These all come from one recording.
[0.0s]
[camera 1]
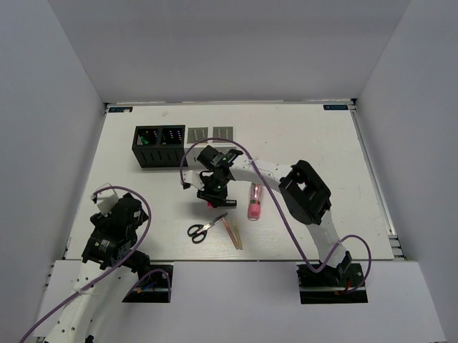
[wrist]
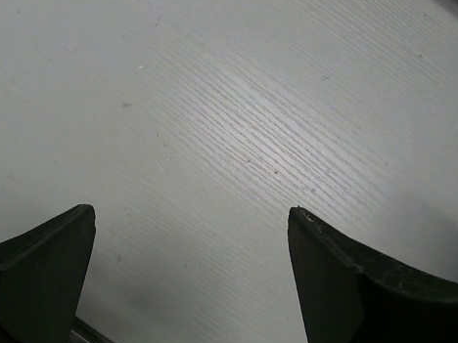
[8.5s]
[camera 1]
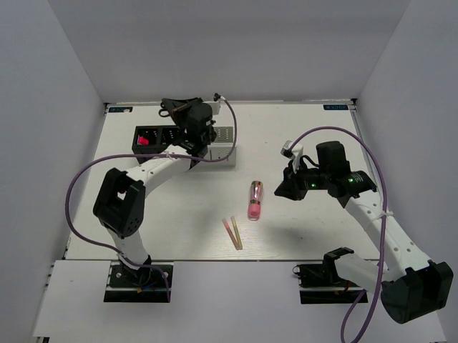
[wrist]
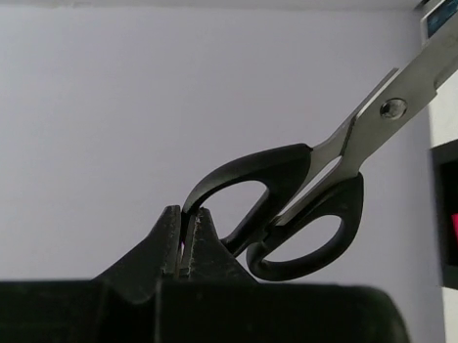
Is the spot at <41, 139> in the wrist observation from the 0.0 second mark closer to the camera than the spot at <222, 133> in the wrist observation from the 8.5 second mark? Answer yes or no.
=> Yes.
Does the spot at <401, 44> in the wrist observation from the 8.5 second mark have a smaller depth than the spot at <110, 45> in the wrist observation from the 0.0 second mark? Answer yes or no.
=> No.
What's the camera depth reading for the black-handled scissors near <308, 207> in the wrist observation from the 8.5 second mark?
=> 5.3 inches.
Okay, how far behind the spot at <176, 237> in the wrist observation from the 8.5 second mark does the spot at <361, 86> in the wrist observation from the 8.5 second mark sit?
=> 18.6 inches.
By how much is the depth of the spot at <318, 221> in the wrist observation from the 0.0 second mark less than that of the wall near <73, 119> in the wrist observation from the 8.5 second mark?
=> 16.0 inches.
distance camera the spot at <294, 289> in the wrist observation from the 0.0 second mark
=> 10.6 inches.
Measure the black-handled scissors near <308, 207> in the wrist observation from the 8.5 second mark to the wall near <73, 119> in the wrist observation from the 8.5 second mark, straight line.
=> 18.8 inches.
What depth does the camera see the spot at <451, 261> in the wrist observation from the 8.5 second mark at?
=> 11.2 inches.
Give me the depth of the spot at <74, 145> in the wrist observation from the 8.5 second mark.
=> 20.8 inches.
